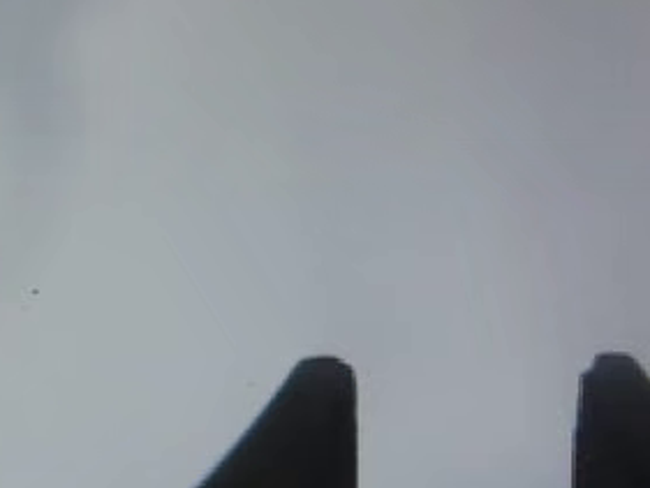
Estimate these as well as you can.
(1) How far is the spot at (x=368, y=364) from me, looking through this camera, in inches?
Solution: 12.4 in
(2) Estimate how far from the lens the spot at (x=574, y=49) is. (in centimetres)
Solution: 31.0 cm
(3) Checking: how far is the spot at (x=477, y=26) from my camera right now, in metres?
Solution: 0.305 m
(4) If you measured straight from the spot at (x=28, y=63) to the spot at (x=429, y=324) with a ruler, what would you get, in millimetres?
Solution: 125 mm
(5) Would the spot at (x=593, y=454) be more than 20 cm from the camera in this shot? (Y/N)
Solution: N
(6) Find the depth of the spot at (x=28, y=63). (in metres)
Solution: 0.291 m
